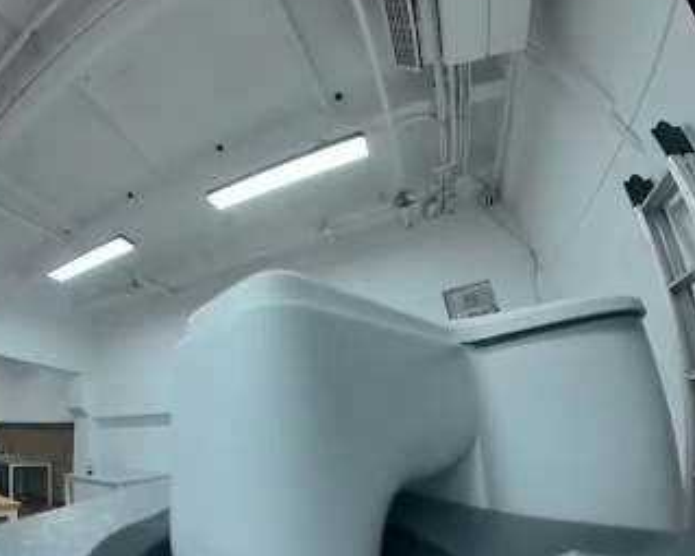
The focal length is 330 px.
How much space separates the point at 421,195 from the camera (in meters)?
2.893

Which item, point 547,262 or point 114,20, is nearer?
point 114,20

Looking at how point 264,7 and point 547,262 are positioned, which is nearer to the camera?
point 264,7

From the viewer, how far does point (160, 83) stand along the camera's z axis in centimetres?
177.5

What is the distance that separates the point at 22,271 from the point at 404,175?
4356mm

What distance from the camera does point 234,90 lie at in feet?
6.535

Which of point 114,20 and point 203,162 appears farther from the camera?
point 203,162

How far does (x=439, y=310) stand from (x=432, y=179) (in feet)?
3.661

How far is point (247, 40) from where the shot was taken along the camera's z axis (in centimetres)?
172.6

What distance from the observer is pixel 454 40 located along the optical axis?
151.1 centimetres

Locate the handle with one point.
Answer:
(301, 474)

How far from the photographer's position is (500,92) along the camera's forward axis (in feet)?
7.195

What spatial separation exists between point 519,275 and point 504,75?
1.567 meters

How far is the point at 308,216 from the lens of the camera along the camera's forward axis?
3068mm

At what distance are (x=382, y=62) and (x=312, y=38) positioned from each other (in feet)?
1.586

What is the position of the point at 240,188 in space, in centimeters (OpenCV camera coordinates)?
(-67.2, -59.7, 204.3)

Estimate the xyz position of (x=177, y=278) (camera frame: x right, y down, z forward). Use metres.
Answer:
(-1.881, -0.024, 3.350)

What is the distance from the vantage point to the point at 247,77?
1939mm
